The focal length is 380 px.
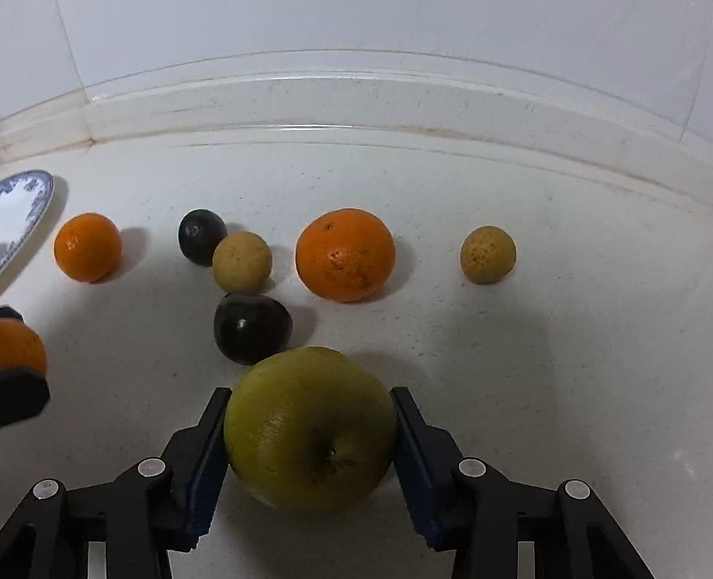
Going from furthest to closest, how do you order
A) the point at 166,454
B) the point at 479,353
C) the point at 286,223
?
the point at 286,223 → the point at 479,353 → the point at 166,454

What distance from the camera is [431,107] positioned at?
26.1cm

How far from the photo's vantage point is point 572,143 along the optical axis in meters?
0.256

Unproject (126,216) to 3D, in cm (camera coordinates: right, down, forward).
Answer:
(-15.2, -5.0, 21.3)

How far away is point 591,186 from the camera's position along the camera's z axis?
0.798 feet

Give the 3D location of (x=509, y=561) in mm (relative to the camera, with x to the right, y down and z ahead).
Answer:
(29, 48, 51)

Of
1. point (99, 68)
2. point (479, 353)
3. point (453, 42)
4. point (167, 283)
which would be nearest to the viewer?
point (479, 353)

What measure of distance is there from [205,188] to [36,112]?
313 mm

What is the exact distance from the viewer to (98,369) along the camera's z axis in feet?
0.455

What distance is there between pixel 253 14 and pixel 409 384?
0.924 feet

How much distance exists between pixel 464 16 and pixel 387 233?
0.654ft

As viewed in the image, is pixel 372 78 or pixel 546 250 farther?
pixel 372 78

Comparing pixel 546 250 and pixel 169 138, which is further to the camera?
pixel 169 138

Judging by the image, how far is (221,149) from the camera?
26.6 cm

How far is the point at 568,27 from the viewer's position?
198 millimetres

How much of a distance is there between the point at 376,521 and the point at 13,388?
12.3 cm

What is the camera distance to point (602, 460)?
0.116 meters

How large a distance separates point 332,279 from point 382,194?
96 mm

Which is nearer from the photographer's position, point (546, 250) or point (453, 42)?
point (546, 250)

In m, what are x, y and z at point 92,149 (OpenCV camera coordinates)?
(-0.266, -0.147, 0.295)

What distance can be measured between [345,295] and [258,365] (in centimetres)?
5.9

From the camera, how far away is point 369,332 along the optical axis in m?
0.157

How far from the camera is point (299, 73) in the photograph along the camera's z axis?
258mm
